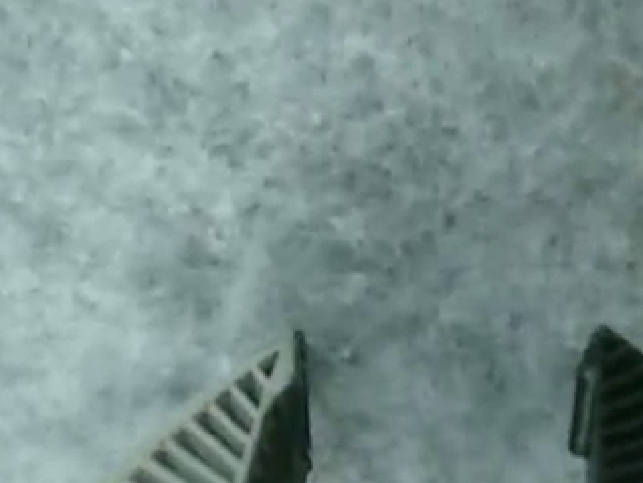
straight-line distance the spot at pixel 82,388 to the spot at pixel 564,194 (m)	0.07
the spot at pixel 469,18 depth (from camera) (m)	0.11
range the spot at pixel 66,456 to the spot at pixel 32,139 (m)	0.04
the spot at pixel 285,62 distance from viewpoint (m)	0.11
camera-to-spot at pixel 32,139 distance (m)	0.11
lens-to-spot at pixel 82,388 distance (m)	0.12
